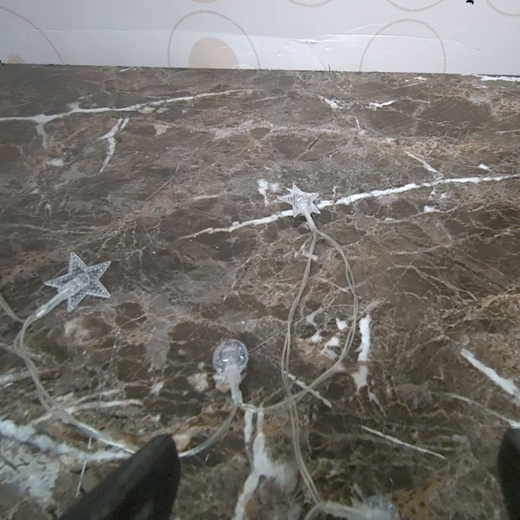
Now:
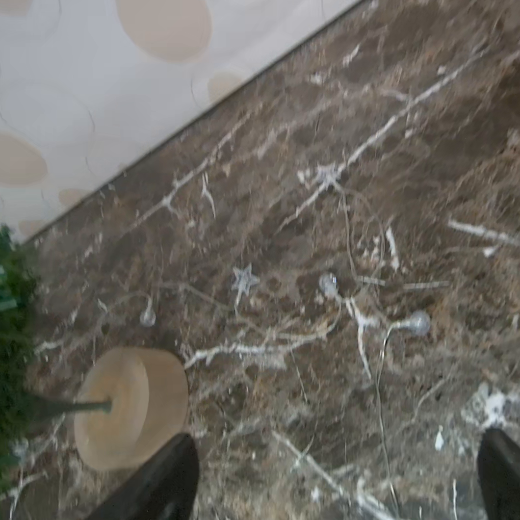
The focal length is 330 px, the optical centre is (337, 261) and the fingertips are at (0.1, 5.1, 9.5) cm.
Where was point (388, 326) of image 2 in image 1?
[309, 500]
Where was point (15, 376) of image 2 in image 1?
out of view
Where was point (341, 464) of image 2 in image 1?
out of view
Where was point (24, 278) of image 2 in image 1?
out of view
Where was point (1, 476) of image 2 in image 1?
out of view
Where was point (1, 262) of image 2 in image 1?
out of view
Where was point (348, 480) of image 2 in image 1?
out of view
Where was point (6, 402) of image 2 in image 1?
out of view
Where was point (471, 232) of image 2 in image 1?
[495, 382]
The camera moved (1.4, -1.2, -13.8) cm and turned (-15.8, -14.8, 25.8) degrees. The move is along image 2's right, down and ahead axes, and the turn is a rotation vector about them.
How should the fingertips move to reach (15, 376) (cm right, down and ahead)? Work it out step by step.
In image 1: out of view, so can't triangulate
Depth by eye ≈ 23.3 cm
Right of the camera ≈ -22.9 cm
Down from the camera ≈ 7.6 cm
From the fingertips = (right, down, depth) − fingertips = (-22.9, 7.6, 23.3) − (0.1, 5.1, 9.5) = (-23.0, 2.5, 13.8) cm
Between the fingers? no
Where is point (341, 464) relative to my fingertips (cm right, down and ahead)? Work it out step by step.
In image 1: out of view, so can't triangulate
Depth by eye ≈ 27.5 cm
Right of the camera ≈ 0.3 cm
Down from the camera ≈ 15.9 cm
From the fingertips = (right, down, depth) − fingertips = (0.3, 15.9, 27.5) − (0.1, 5.1, 9.5) = (0.2, 10.8, 18.0) cm
Between the fingers? no
